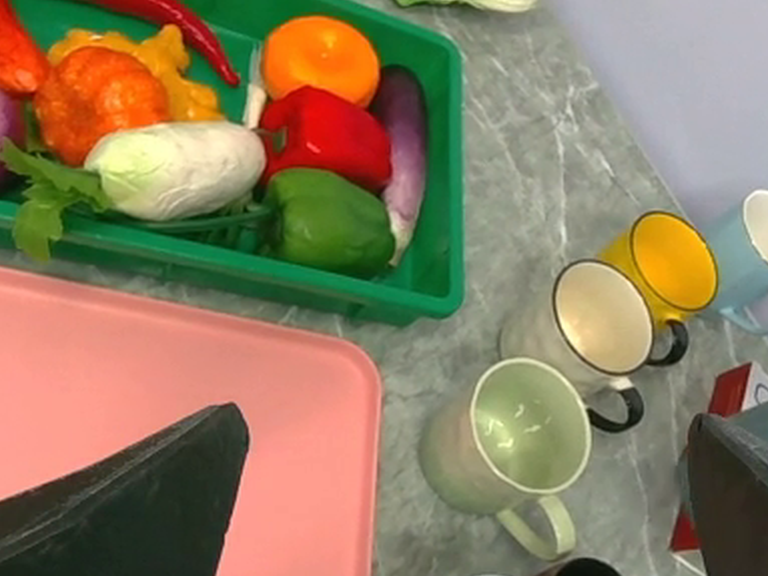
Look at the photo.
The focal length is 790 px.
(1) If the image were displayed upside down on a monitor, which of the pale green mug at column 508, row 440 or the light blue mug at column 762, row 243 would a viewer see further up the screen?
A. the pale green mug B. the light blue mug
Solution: A
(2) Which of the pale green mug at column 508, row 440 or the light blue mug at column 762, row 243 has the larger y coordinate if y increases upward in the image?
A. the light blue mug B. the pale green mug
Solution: A
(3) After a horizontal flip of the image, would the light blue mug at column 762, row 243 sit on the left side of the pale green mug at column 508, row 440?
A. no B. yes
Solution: B
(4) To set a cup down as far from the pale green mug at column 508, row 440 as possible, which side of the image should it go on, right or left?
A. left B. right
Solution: A
